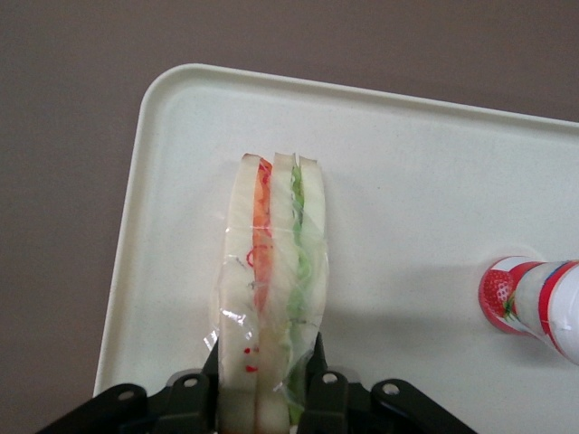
From the camera, how far is the sandwich near x=270, y=297 in cm? About 13.4 centimetres from the camera.
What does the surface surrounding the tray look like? It is a plain, dark greyish-brown surface.
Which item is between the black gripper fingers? The sandwich in clear wrapping is between the gripper fingers.
At what distance from the camera does the spot at pixel x=181, y=89 appear in cm? Around 22.3 centimetres.
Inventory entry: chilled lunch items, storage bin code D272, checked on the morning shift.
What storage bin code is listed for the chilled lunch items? D272
Checking: how far is the tray near x=417, y=163 from my camera right now in cm? The camera is 22.8 centimetres from the tray near x=417, y=163.
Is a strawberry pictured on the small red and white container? Yes, it is.
